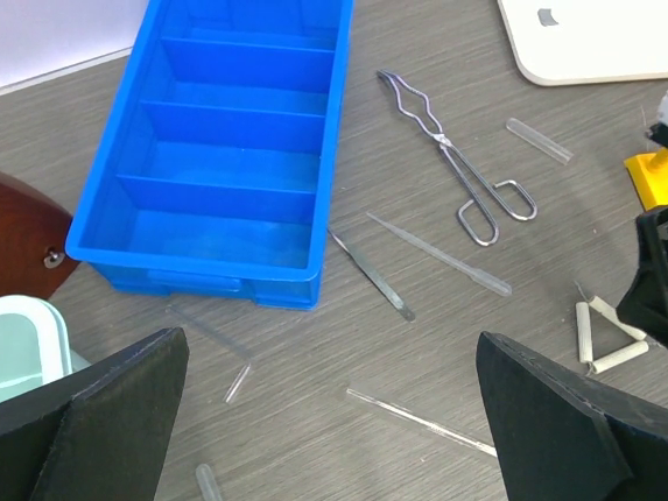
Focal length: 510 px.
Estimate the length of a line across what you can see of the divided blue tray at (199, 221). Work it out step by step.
Actual span ≈ 19.9 cm
Edges: (105, 129), (335, 157)
Span in the image = √((335 - 105)² + (157 - 129)²) = 232 px
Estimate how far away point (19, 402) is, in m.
0.093
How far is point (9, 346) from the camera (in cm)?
34.0
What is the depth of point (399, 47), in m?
0.583
